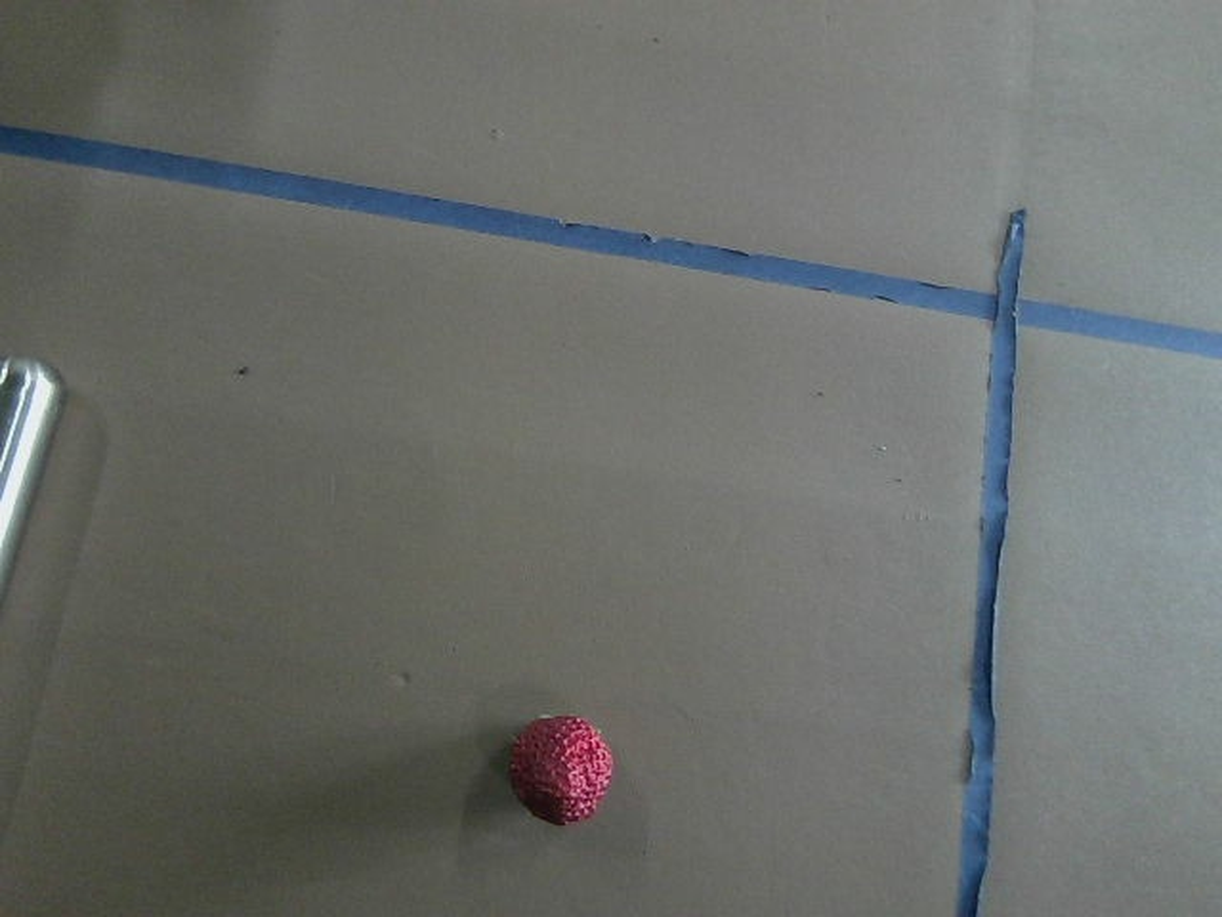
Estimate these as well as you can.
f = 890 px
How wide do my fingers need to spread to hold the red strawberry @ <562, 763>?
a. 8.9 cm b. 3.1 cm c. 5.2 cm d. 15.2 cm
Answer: b.
